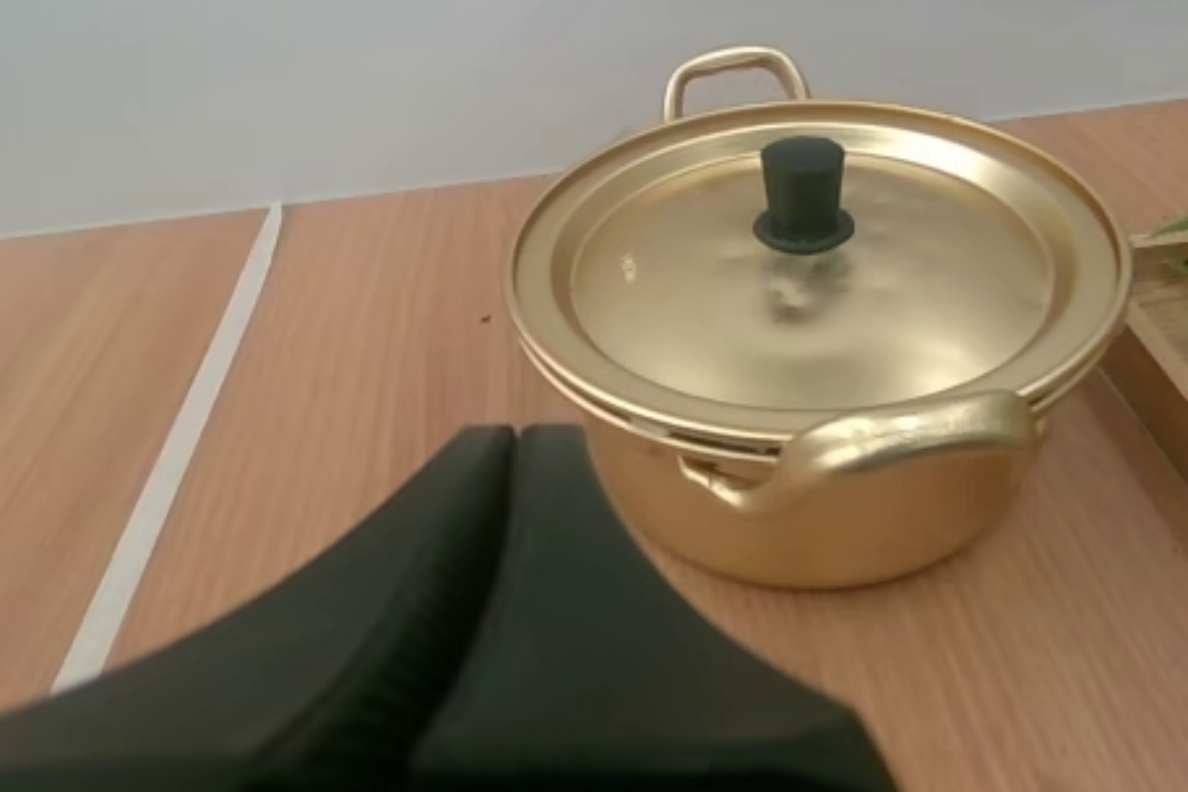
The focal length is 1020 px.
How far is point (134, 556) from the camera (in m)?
0.31
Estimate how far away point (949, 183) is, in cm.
31.7
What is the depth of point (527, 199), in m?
0.48
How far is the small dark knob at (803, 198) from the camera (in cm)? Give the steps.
Actual size ~ 3.3 cm
Edge pixels: (803, 136), (803, 254)
Apparent size = 254 - 136 = 118 px
Distance = focal length * actual size / apparent size = 1020 * 3.3 / 118 = 28.5 cm
